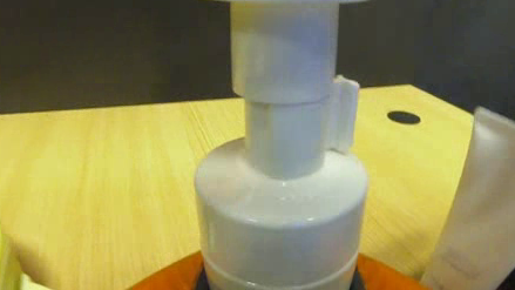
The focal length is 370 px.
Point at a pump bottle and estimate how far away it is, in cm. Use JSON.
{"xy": [279, 182], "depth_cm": 9.3}
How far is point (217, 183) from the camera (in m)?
0.094
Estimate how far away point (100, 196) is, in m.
0.357
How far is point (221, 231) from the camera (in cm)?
9.0
